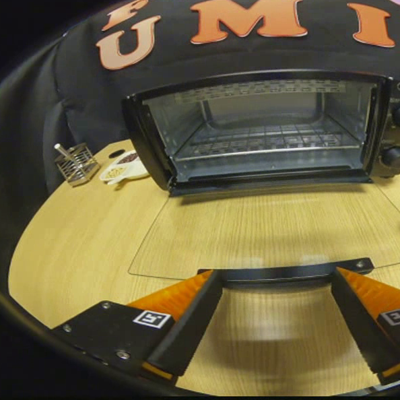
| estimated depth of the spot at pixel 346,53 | 0.397 m. |
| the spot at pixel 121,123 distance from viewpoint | 0.819 m. |
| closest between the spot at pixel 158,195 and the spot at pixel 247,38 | The spot at pixel 158,195. |
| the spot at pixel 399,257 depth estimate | 0.155 m. |
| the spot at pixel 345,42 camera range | 0.372 m. |
